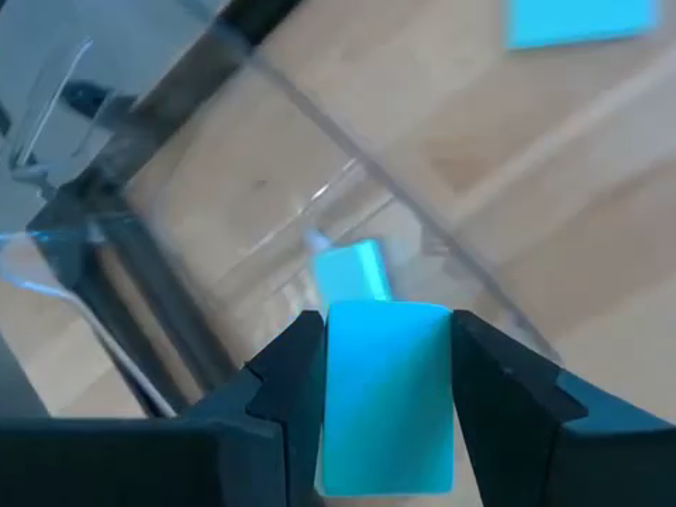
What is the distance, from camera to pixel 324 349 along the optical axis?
96 millimetres

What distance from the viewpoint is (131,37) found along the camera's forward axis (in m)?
0.283

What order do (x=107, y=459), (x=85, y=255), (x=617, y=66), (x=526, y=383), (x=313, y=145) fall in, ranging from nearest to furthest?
1. (x=107, y=459)
2. (x=526, y=383)
3. (x=617, y=66)
4. (x=313, y=145)
5. (x=85, y=255)

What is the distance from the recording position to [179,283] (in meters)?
0.326

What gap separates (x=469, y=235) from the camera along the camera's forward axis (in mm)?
254

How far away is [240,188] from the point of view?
30.3cm

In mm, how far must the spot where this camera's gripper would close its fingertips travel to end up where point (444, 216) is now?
162

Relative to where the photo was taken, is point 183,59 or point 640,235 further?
point 183,59

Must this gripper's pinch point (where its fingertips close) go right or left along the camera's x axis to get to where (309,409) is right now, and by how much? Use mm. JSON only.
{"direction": "left", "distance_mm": 17}

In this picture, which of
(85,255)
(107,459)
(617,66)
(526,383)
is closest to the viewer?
(107,459)

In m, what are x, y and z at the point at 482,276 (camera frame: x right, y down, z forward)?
(0.081, 0.013, 0.254)

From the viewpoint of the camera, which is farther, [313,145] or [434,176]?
[313,145]

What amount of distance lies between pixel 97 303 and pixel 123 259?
0.048m

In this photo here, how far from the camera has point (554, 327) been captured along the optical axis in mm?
244

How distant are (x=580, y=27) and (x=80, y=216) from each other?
0.319 metres

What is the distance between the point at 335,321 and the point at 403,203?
0.175 metres

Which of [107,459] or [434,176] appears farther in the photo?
[434,176]

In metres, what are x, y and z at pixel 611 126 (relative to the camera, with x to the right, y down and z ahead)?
(0.137, -0.064, 0.225)

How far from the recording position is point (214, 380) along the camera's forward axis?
30.8cm

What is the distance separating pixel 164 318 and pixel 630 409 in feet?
0.971

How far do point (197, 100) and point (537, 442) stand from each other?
30.0 cm

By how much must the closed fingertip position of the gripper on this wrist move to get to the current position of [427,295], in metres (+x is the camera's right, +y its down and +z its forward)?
(0.041, 0.004, 0.157)

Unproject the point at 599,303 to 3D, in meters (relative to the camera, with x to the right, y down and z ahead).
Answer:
(0.137, 0.026, 0.235)

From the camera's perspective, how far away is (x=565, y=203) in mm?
236

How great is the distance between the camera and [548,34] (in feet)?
0.719

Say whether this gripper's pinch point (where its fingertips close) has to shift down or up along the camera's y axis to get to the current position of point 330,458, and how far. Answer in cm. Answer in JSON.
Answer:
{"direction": "down", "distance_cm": 2.3}

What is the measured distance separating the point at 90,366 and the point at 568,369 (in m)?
0.348
